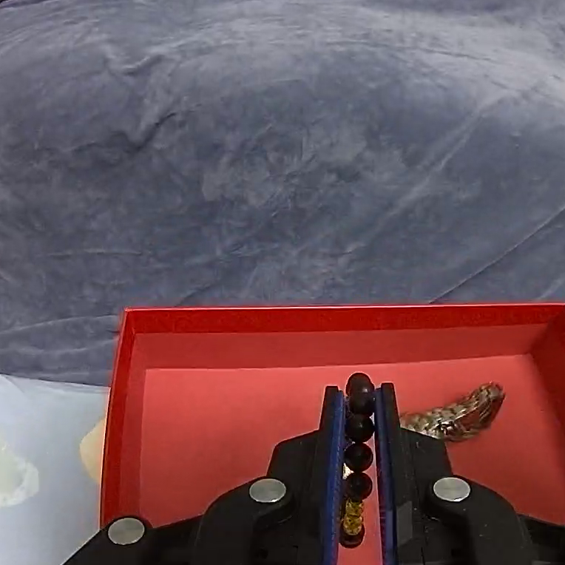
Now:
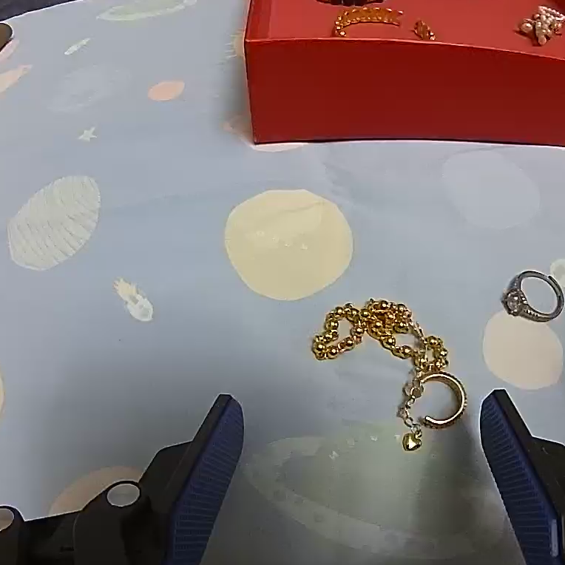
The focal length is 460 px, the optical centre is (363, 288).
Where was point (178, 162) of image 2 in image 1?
out of view
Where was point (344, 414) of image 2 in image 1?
out of view
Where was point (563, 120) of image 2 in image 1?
out of view
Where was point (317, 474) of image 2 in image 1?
out of view
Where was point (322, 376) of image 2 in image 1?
out of view
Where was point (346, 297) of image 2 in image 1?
out of view
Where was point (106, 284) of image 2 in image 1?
out of view
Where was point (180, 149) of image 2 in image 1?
out of view
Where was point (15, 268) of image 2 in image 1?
out of view
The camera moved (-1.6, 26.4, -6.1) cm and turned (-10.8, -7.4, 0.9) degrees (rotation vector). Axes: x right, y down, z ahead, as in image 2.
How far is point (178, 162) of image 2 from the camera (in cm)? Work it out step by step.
In image 1: out of view, so can't triangulate
Depth by eye ≈ 17.6 cm
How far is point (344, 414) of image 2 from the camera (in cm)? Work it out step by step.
In image 1: out of view, so can't triangulate
Depth by eye ≈ 13.1 cm
